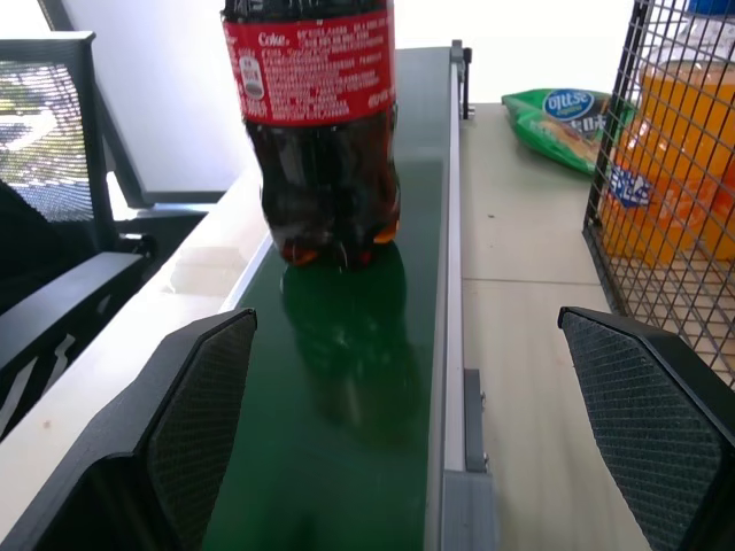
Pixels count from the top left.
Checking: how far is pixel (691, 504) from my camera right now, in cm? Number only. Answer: 6.2
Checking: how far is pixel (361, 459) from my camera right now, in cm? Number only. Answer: 12.4
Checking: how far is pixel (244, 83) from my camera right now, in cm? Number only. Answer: 16.7
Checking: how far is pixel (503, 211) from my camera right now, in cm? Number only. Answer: 36.0
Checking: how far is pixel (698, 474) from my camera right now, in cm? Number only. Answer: 6.1
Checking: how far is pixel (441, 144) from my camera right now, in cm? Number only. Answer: 30.7
